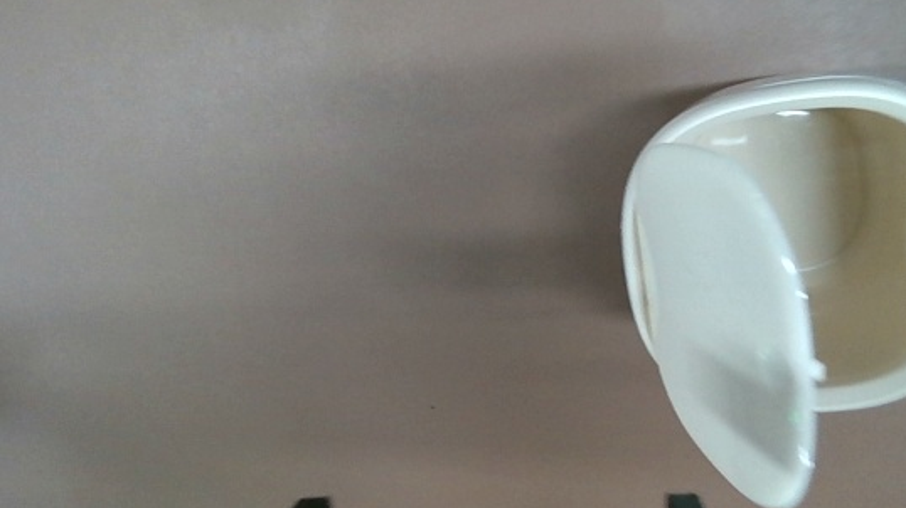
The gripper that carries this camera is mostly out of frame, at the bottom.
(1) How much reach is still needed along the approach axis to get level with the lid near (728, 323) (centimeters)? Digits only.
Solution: 6.5
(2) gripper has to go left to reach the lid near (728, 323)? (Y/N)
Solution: N
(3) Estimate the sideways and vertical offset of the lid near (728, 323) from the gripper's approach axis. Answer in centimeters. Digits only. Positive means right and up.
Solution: [7.0, 2.9]
